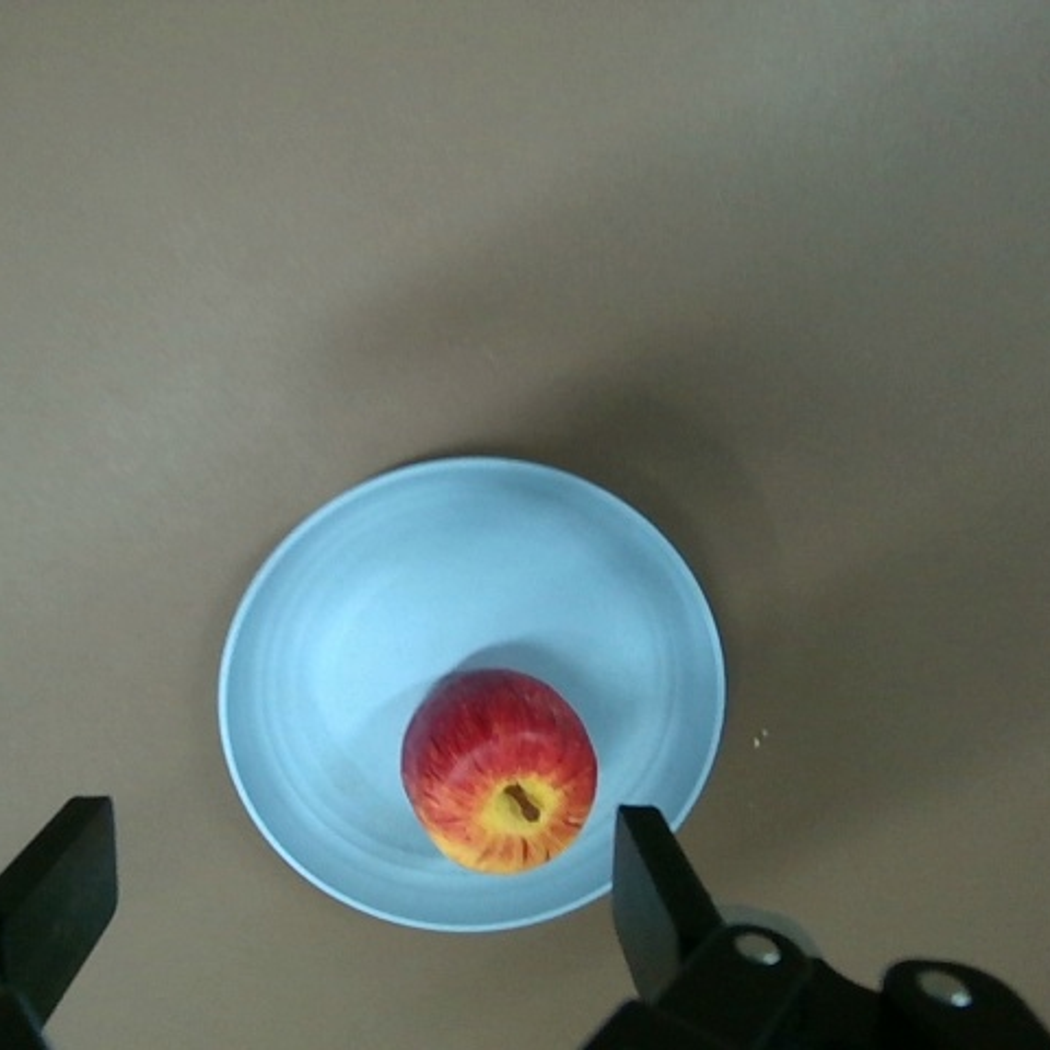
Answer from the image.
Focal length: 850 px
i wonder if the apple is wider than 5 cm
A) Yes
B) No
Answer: A
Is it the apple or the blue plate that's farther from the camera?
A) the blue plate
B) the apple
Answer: A
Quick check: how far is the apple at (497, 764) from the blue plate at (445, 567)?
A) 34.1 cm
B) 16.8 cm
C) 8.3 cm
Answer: C
